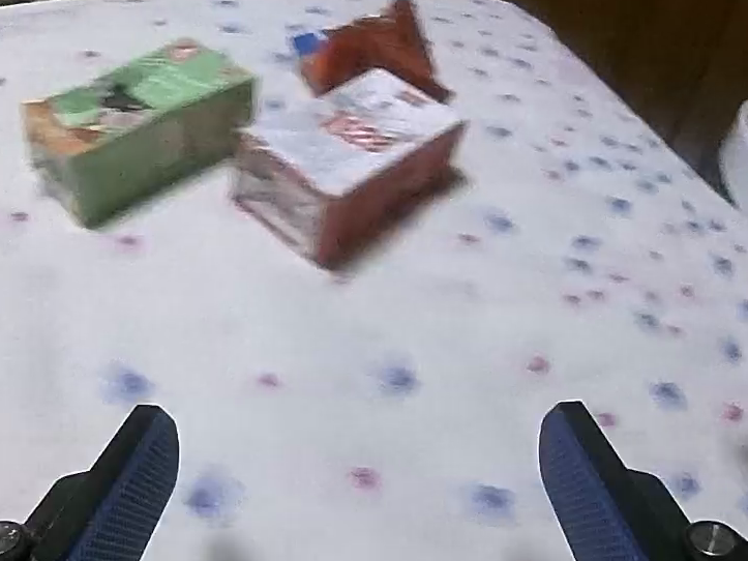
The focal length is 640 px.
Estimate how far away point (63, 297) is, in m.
0.200
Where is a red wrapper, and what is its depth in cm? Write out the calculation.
Position in the image: (375, 51)
Endpoints: (312, 90), (429, 44)
Apparent span = sqrt((429 - 312)^2 + (90 - 44)^2) = 126 px
Actual span: about 5.9 cm
Distance from the camera = focal length * actual span / apparent span = 640 * 5.9 / 126 = 30.0 cm
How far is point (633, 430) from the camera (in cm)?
19.8
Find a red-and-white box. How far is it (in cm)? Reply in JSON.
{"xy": [349, 175], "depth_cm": 22.2}
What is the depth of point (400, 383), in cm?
19.9
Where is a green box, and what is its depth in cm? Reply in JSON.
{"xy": [142, 134], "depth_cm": 22.6}
